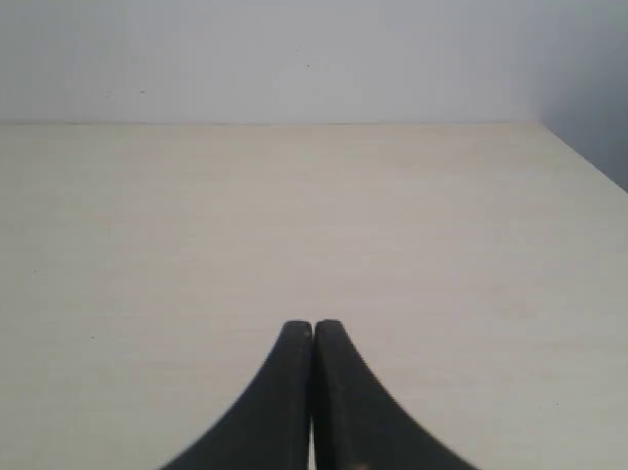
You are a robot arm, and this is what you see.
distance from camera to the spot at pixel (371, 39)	25.0 in
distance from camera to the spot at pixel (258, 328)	14.8 in
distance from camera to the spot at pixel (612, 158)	31.2 in
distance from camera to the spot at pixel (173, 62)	24.7 in
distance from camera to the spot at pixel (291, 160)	23.8 in
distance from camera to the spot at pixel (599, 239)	20.0 in
